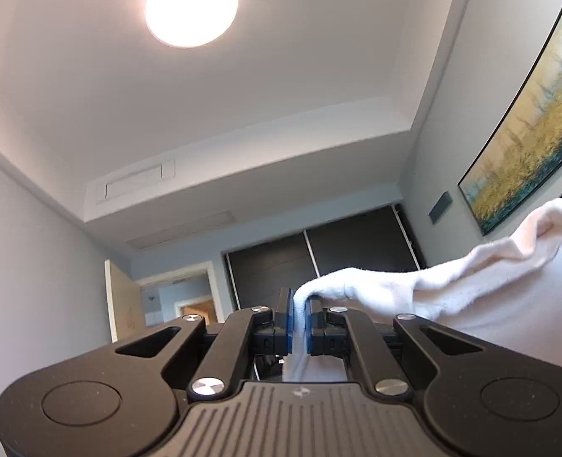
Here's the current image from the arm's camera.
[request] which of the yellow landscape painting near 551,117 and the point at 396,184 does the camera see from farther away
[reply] The point at 396,184 is the more distant one.
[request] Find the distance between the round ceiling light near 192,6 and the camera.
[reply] It's 4 ft away.
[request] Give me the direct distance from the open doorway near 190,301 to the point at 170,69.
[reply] About 10 ft.
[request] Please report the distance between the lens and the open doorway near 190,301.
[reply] Around 13 ft.
